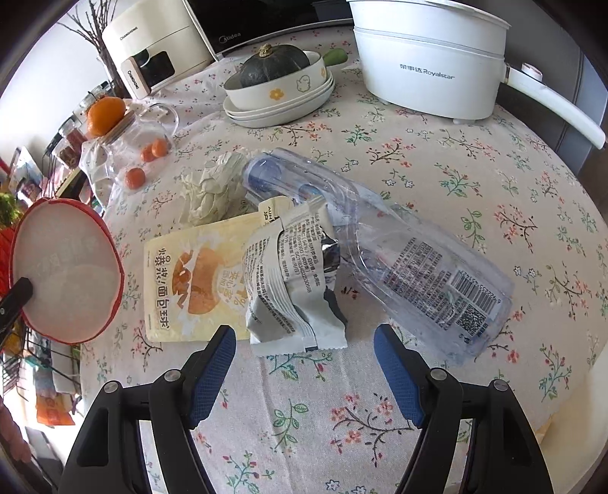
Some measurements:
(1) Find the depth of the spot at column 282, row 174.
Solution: 6.4 inches
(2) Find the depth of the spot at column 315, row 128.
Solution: 10.2 inches
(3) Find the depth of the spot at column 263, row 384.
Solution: 6.0 inches
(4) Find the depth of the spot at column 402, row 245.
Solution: 4.2 inches
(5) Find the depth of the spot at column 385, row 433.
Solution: 4.6 inches
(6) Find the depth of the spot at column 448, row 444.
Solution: 1.6 inches
